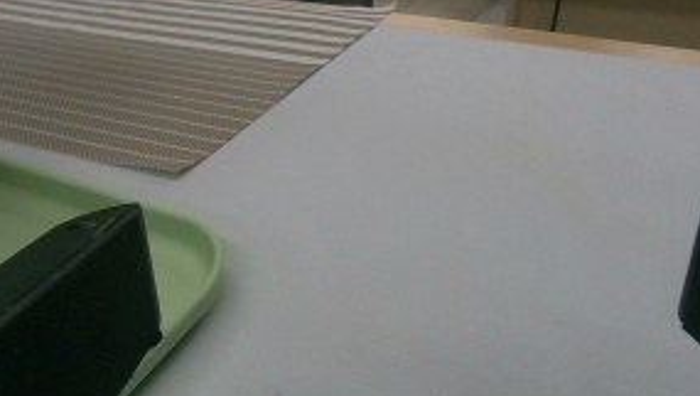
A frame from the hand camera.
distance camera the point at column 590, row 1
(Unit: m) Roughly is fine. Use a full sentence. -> The point at column 590, row 1 lies at roughly 1.34 m from the camera.
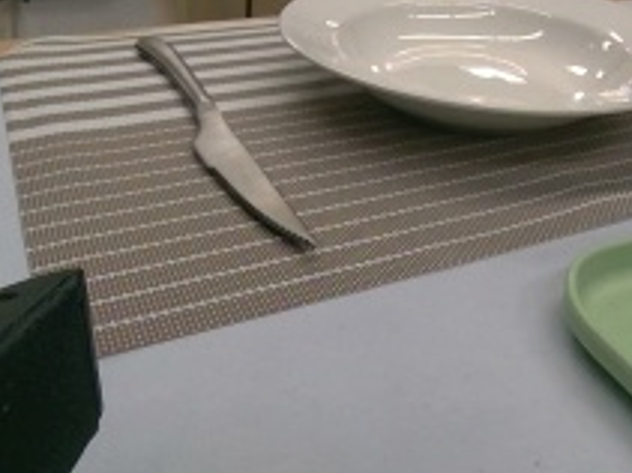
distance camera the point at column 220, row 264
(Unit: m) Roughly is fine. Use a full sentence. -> The point at column 220, row 264 lies at roughly 0.22 m from the camera.
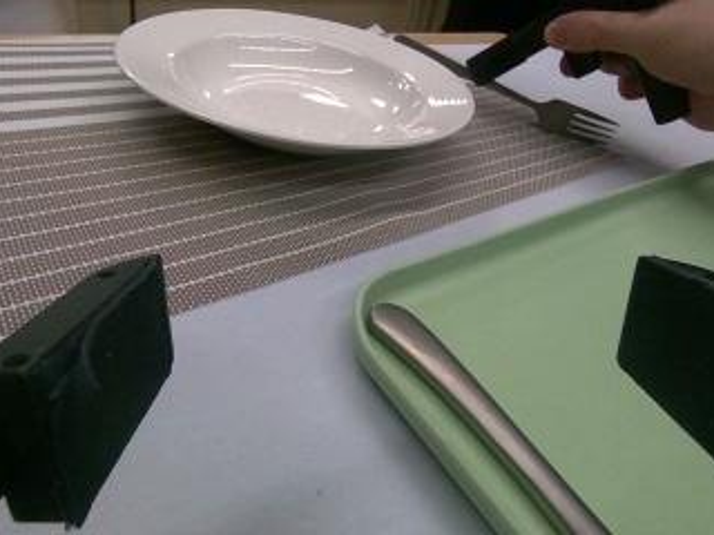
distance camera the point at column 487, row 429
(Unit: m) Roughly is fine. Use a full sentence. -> The point at column 487, row 429 lies at roughly 0.15 m from the camera.
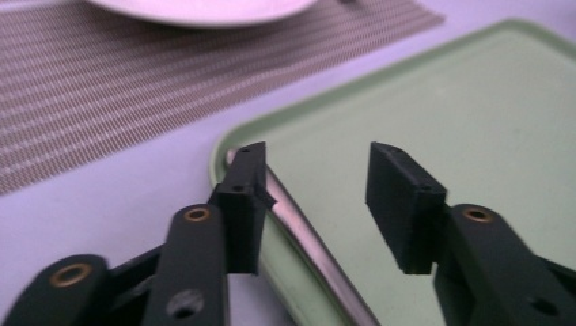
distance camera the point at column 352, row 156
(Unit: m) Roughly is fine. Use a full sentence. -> The point at column 352, row 156 lies at roughly 0.17 m from the camera.
